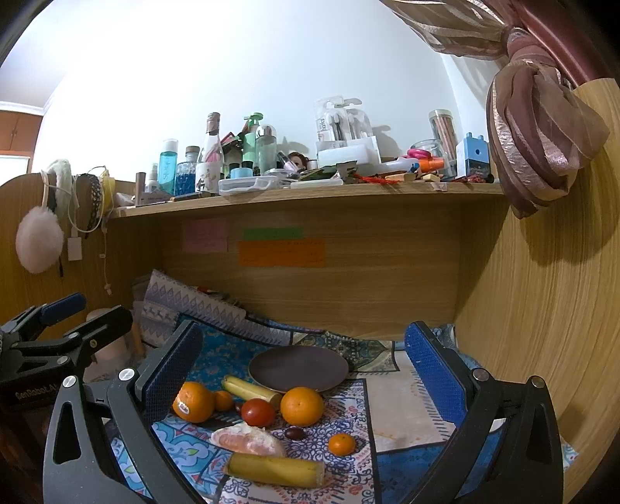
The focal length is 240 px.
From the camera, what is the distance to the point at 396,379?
15.45 inches

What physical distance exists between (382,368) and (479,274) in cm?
27.4

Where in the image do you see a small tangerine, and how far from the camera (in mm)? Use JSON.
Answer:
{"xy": [342, 444], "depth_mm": 226}

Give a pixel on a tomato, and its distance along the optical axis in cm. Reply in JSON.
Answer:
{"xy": [258, 412], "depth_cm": 28.1}

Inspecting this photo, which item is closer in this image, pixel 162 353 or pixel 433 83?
pixel 162 353

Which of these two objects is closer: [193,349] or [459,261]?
[193,349]

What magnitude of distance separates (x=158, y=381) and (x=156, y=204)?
15.01 inches

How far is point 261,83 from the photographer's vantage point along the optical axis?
1.684ft

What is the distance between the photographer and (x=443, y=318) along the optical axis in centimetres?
48.3

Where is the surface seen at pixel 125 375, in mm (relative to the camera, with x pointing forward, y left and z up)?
(58, 62, -41)

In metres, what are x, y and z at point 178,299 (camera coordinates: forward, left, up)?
(0.441, 0.256, -0.087)

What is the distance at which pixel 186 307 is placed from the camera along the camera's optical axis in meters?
0.449

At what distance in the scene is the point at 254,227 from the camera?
0.550 m

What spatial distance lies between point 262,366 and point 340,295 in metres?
0.229

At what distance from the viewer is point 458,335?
42.7cm

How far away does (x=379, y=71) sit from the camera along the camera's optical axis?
17.72 inches

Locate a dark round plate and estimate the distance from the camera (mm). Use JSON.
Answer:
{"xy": [298, 367], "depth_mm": 461}

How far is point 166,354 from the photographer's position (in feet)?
0.246

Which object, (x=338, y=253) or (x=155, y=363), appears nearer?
(x=155, y=363)

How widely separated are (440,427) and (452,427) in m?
0.020
